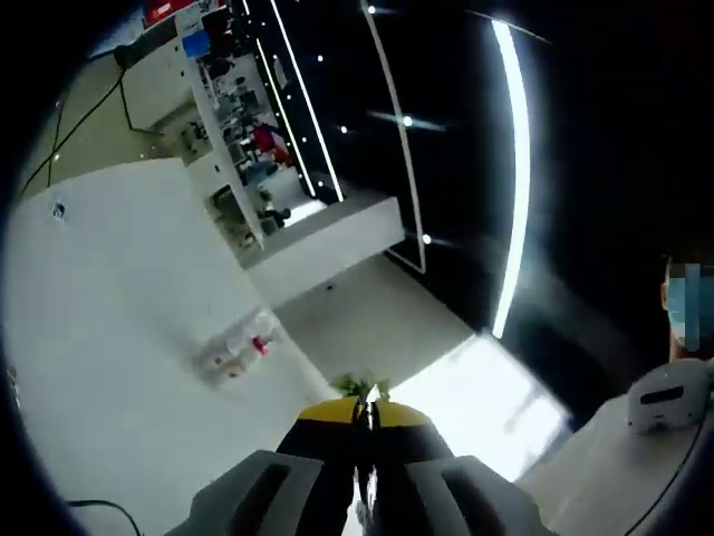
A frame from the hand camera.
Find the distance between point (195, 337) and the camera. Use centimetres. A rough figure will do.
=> 39
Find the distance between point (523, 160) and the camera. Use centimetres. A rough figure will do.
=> 113
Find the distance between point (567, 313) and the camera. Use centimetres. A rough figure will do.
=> 179
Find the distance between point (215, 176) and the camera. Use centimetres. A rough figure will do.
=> 164
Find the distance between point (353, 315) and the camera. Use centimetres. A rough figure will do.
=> 334
